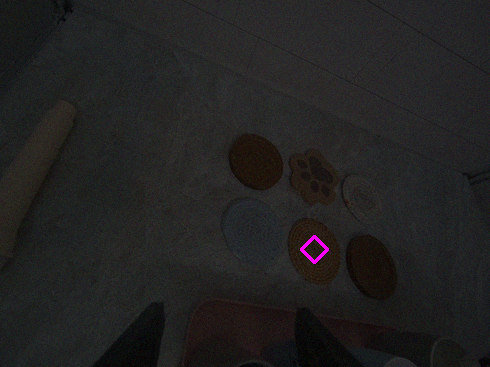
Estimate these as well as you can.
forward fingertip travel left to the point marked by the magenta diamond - 22.6 cm
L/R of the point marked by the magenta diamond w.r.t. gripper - right
